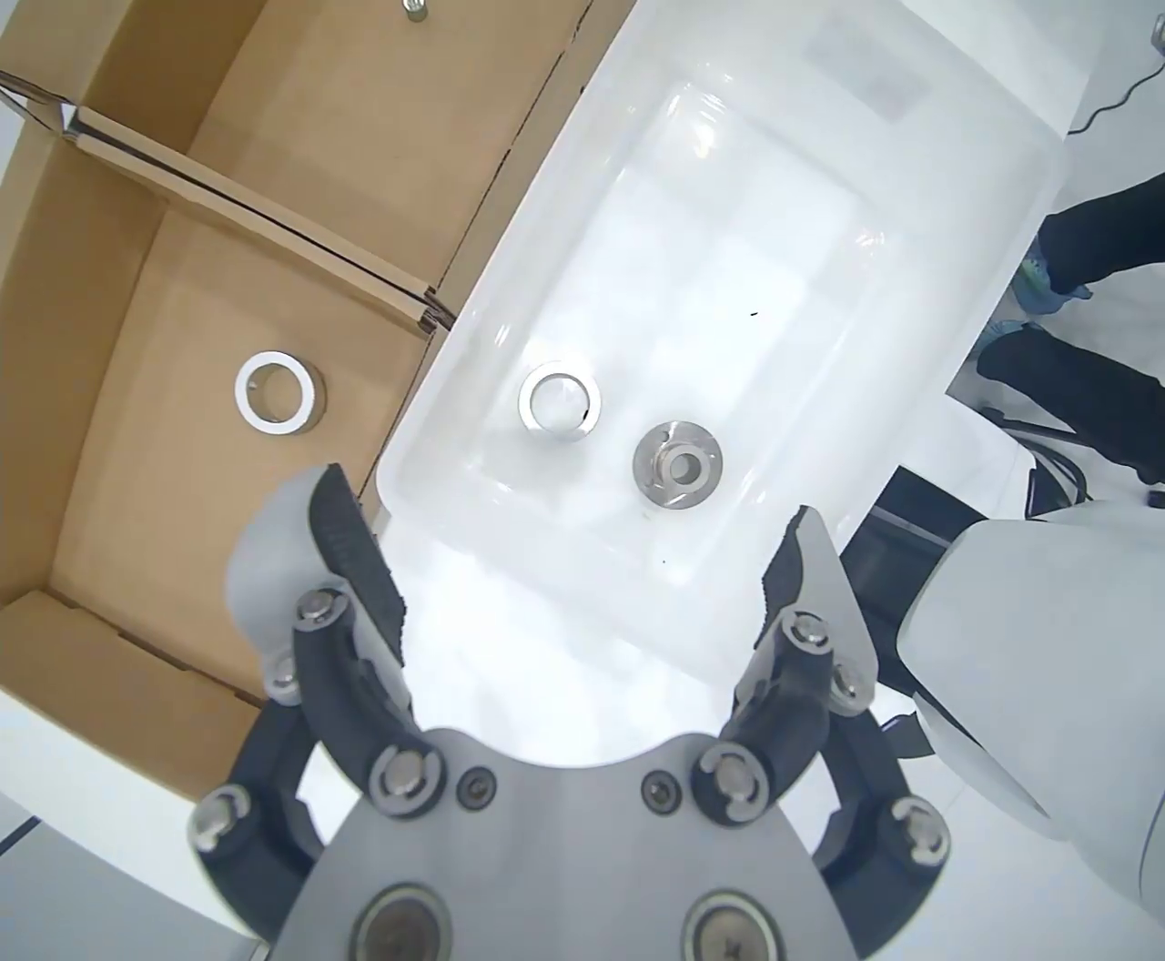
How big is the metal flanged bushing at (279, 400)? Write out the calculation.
True span ≈ 5.0 cm
Edges: (279, 351), (279, 435)
Apparent span = 435 − 351 = 84 px
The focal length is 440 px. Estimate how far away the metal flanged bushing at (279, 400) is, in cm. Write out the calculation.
Distance from the camera = focal length × true span ÷ apparent span = 440 × 5.0 ÷ 84 = 26.2 cm
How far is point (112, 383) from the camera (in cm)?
26.9
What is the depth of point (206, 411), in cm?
27.2
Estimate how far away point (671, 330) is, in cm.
26.9
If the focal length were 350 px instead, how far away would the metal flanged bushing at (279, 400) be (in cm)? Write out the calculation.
Distance from the camera = focal length × true span ÷ apparent span = 350 × 5.0 ÷ 84 = 20.8 cm
